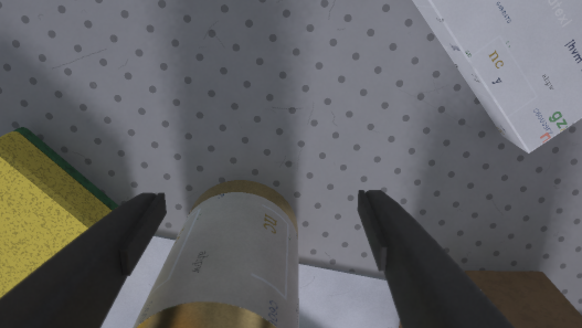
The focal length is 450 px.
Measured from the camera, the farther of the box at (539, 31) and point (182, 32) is point (182, 32).
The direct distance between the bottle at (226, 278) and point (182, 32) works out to 11.4 cm.
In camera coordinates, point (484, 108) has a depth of 21.2 cm.
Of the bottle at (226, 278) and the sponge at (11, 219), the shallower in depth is the bottle.
